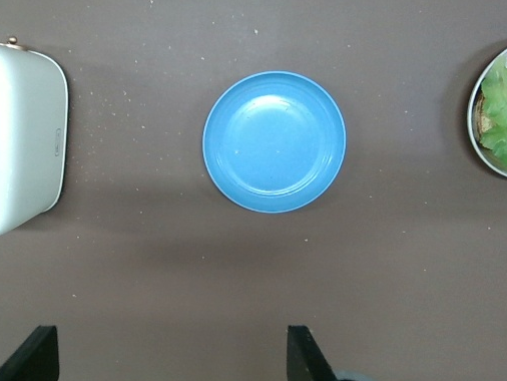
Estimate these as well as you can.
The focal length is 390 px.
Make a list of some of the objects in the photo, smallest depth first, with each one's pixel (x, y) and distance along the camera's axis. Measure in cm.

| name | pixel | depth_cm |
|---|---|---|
| bread slice | [484, 123] | 52.5 |
| blue plate | [275, 141] | 55.7 |

